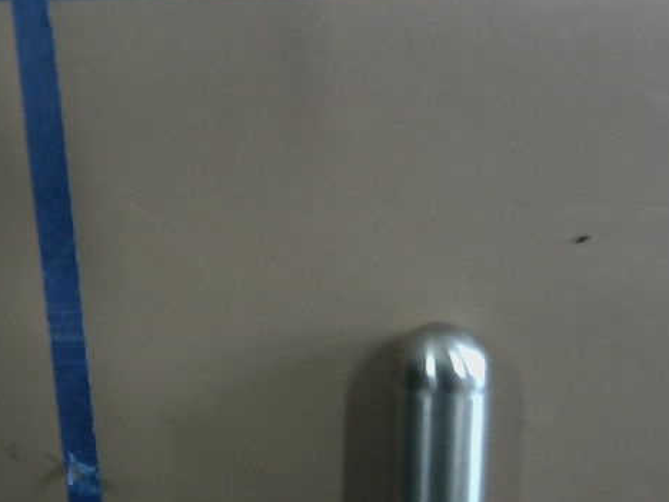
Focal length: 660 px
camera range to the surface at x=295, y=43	16.0 centimeters.
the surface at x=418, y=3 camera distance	15.7 centimeters.
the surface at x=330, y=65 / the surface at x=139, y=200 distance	6.0 centimeters.
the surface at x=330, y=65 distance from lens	16.1 centimeters.
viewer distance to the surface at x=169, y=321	17.7 centimeters.
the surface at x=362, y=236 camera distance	17.1 centimeters.
